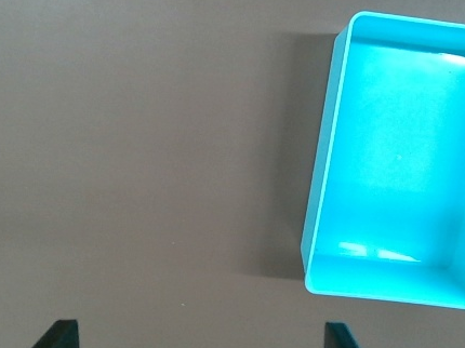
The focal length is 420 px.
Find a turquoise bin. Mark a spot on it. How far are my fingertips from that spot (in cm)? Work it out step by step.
Where the fingertips would meet: pixel (205, 332), depth ≈ 16.4 cm
Turquoise bin: pixel (440, 108), depth ≈ 54.6 cm
Ahead = object depth − fingertip depth = 54.6 − 16.4 = 38.2 cm
Right of the fingertips ≈ 28.3 cm
Down from the fingertips ≈ -15.3 cm
Straight-line distance = √(ahead² + right² + down²) = √(38.2² + 28.3² + (-15.3)²) = 49.9 cm
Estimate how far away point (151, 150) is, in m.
0.561
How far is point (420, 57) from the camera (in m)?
0.533
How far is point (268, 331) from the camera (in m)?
0.619
